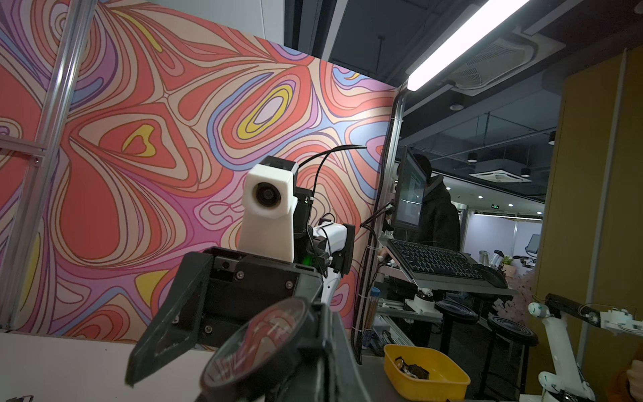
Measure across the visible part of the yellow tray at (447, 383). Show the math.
Physical size ≈ 24.6 cm
Opposite edges: (384, 371), (470, 378)
Apparent size = sqrt((470 - 384)^2 + (378 - 371)^2) = 86 px
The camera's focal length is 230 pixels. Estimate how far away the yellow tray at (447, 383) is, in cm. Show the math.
Depth = focal length * physical size / apparent size = 230 * 24.6 / 86 = 65.8 cm
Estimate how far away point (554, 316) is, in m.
0.708
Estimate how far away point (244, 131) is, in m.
0.732
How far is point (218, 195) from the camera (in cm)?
71.8
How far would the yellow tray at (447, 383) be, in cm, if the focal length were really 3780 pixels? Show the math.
Depth = focal length * physical size / apparent size = 3780 * 24.6 / 86 = 1081.3 cm
